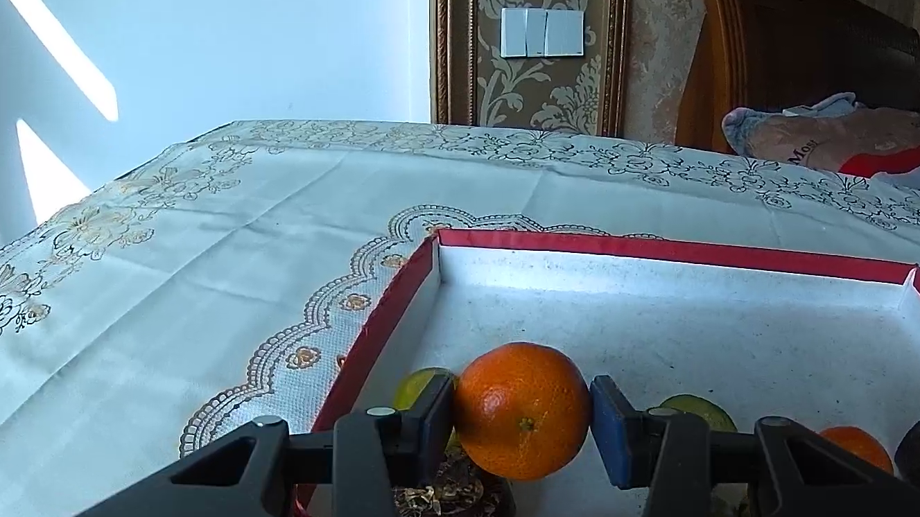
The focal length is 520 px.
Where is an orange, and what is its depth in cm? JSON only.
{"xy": [521, 400], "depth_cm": 13.4}
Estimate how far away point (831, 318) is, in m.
0.276
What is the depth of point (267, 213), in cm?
38.9
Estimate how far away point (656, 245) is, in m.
0.287
